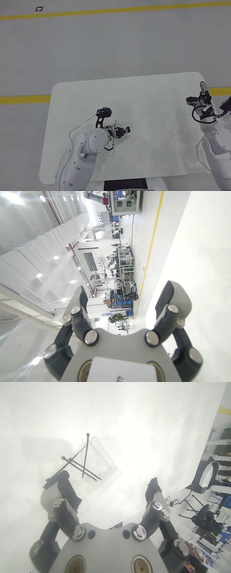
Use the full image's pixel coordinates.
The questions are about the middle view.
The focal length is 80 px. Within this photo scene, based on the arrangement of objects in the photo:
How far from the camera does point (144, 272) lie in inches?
113.06

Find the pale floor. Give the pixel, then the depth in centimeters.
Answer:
(162, 236), 157.1 centimeters

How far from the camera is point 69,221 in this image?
4.083 metres

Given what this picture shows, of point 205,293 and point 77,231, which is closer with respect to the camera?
point 205,293

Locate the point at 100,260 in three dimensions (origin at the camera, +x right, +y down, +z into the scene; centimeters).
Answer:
(-169.9, -153.2, 624.0)

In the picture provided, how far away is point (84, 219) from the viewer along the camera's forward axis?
16.679ft

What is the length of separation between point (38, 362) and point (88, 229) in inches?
313.51

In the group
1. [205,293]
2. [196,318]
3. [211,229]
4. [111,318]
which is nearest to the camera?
[211,229]

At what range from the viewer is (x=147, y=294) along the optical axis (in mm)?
2802

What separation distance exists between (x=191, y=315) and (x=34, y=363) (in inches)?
250.62

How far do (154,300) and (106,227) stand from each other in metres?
6.256

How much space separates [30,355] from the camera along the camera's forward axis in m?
3.590

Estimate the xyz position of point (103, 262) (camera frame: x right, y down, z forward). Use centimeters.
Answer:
(-151.4, -140.0, 635.4)

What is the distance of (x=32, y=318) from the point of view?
14.344ft

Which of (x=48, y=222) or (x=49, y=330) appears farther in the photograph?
(x=49, y=330)

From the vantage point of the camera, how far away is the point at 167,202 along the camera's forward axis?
1329 millimetres

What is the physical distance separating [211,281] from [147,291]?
8.678 ft

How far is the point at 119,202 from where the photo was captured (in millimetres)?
2325
